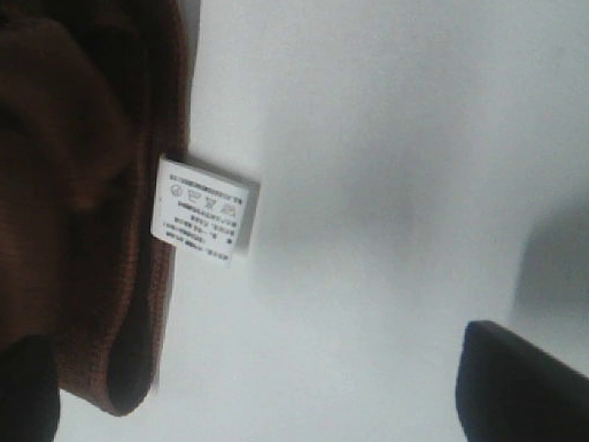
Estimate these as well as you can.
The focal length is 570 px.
To grab the tag, do I steer left or right?
left
How far should I advance the hand so its fingertips are level with the tag?
about 56 mm
For the tool to point directly at the tag, does it move up or down in the camera picture?
up
